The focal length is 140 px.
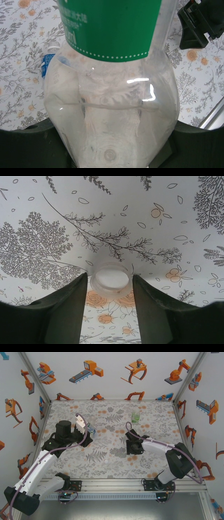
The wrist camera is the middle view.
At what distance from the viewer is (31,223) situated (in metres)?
0.128

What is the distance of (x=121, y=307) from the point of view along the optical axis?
176 mm

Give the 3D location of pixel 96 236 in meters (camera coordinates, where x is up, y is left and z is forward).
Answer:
(0.021, 0.014, 0.129)

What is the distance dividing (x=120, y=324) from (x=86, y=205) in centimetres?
15.8

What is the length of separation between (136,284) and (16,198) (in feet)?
0.407

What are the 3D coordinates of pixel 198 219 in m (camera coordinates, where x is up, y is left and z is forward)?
(0.032, -0.070, 0.114)

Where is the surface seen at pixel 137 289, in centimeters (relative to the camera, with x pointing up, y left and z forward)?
(-2.4, -2.1, 11.8)

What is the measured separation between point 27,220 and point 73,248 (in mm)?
47

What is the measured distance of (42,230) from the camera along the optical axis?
5.14 inches

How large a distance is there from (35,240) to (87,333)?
6.05 inches

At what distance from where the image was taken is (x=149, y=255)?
13.5 cm

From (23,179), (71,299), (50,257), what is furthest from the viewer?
(50,257)

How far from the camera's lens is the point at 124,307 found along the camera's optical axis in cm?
17.6

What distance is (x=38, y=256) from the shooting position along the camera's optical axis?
0.146 m

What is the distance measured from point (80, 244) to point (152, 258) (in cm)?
7.0

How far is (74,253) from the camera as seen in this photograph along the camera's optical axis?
0.461 ft

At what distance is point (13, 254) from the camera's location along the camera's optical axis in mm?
148

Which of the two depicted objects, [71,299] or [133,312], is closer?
[71,299]

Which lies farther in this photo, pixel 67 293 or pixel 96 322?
pixel 96 322

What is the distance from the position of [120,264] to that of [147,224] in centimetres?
4.6

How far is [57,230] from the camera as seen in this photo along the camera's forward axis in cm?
12.9

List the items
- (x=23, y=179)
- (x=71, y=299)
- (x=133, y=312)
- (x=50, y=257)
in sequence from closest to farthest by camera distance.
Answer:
(x=71, y=299) → (x=23, y=179) → (x=50, y=257) → (x=133, y=312)
